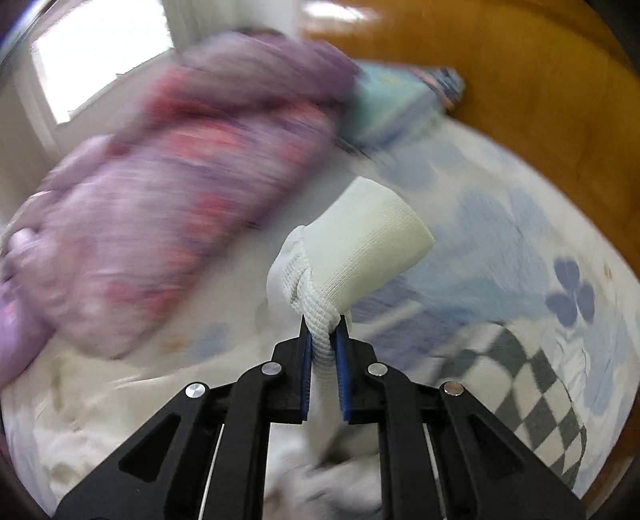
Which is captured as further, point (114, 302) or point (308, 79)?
point (308, 79)

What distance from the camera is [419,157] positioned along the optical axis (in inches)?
18.91

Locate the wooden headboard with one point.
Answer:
(520, 100)

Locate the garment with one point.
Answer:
[367,240]

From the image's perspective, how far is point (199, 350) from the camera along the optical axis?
1.003 feet

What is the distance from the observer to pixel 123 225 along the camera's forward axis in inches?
11.88

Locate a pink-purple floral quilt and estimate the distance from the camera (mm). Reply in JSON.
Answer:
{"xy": [160, 220], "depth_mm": 305}

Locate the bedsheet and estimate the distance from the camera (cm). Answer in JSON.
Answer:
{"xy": [520, 280], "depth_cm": 29.9}

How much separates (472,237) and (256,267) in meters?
0.362

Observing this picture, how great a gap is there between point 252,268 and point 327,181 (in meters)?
0.229

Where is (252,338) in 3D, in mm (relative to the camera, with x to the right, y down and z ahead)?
(-90, 104, 312)

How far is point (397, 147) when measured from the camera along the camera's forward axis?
504 millimetres

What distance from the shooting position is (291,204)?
44.5 centimetres

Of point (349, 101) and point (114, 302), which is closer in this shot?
point (114, 302)

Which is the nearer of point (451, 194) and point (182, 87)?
point (182, 87)

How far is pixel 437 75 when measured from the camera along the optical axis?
48.3cm

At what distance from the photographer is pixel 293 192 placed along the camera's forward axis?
0.465 m

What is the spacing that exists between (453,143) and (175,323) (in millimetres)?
701

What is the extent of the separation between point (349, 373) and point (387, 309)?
0.771 ft

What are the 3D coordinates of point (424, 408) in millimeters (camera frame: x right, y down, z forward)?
(34, 47, 64)

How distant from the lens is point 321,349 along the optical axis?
0.111 m
